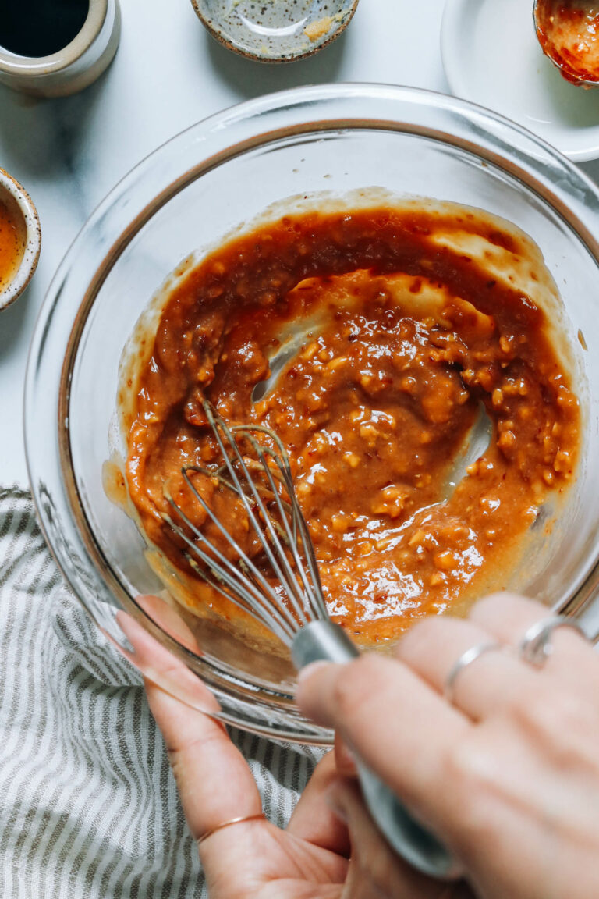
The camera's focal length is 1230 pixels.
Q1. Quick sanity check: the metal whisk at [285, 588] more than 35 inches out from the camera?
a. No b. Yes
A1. a

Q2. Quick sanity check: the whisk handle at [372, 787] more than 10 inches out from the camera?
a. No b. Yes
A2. b

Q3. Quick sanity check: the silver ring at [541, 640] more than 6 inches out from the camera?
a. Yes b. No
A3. a

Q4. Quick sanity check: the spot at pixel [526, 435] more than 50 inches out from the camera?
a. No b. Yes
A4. a

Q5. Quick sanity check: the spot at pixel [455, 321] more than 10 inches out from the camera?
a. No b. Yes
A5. b

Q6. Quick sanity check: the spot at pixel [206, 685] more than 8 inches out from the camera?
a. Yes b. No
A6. a

